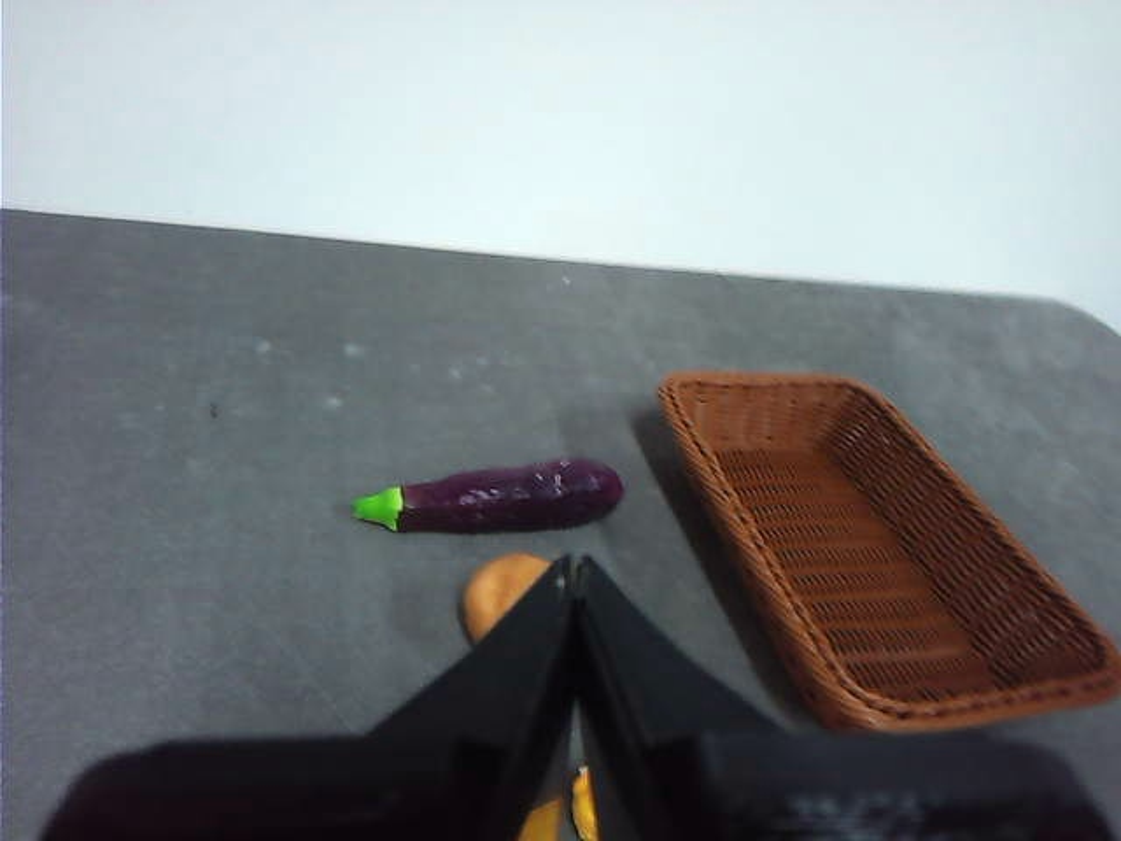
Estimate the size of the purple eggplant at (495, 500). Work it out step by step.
Actual size ~ 16.9 cm
Edges: (356, 516), (623, 486)
Apparent size = sqrt((623 - 356)**2 + (516 - 486)**2) = 269 px
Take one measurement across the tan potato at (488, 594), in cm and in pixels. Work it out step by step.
Actual size ~ 4.6 cm
Edges: (465, 619), (526, 554)
Apparent size = sqrt((526 - 465)**2 + (619 - 554)**2) = 89 px
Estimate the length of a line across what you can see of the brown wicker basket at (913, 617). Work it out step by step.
Actual size ~ 29.7 cm
Edges: (683, 373), (1001, 718)
Apparent size = sqrt((1001 - 683)**2 + (718 - 373)**2) = 469 px
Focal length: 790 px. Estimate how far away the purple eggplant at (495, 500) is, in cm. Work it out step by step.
Distance from the camera = focal length * actual size / apparent size = 790 * 16.9 / 269 = 49.6 cm
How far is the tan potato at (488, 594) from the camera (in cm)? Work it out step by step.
Distance from the camera = focal length * actual size / apparent size = 790 * 4.6 / 89 = 40.8 cm
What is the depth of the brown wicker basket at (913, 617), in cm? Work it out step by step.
Distance from the camera = focal length * actual size / apparent size = 790 * 29.7 / 469 = 50.0 cm
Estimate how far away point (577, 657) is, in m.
0.11
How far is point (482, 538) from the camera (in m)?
0.50
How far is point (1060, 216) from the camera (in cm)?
99.1
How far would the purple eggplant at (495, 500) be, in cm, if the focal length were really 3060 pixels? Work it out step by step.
Distance from the camera = focal length * actual size / apparent size = 3060 * 16.9 / 269 = 192.2 cm
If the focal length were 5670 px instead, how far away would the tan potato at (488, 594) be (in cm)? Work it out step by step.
Distance from the camera = focal length * actual size / apparent size = 5670 * 4.6 / 89 = 293.1 cm
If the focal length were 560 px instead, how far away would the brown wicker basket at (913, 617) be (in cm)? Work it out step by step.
Distance from the camera = focal length * actual size / apparent size = 560 * 29.7 / 469 = 35.5 cm
